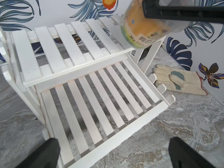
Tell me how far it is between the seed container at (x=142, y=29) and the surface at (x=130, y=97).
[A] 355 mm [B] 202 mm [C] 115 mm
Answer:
[B]
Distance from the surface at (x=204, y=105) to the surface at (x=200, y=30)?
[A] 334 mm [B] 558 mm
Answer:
[A]
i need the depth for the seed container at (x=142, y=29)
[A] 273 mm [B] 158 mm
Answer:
[B]
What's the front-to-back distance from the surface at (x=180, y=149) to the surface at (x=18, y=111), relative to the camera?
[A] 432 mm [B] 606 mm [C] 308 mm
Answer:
[C]
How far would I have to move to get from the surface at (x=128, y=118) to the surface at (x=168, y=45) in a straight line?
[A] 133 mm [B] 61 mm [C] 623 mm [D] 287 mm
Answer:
[C]
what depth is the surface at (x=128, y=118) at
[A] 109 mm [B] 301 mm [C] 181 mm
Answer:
[B]
